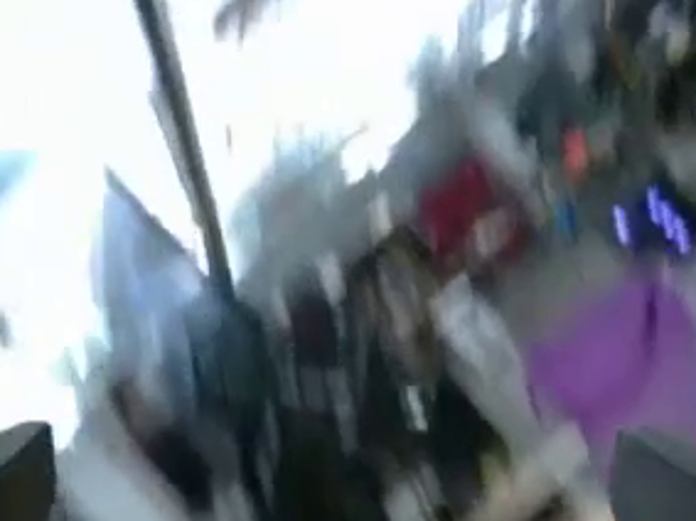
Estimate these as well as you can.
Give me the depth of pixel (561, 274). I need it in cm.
471.8 cm
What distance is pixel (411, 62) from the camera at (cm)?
378.8 cm
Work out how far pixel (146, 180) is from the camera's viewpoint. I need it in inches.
126.3 in
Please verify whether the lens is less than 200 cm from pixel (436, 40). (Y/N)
N
